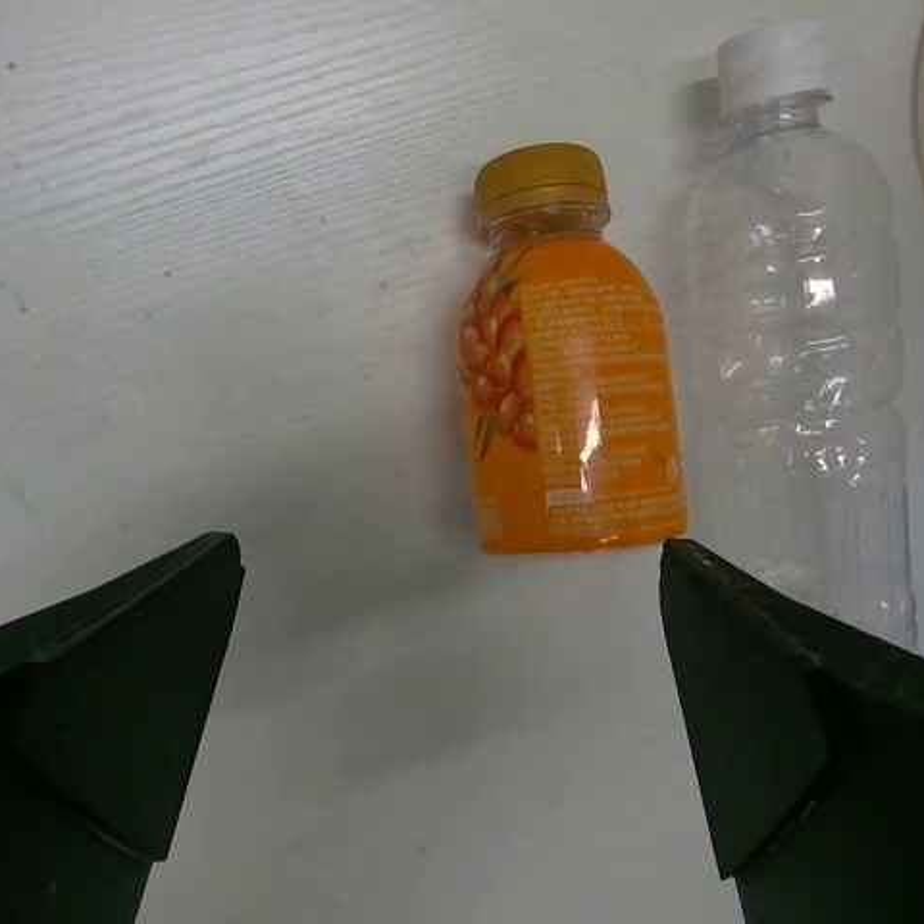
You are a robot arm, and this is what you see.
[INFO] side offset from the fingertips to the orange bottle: Right 1 inch
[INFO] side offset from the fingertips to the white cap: Right 4 inches
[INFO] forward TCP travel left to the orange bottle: 3 inches
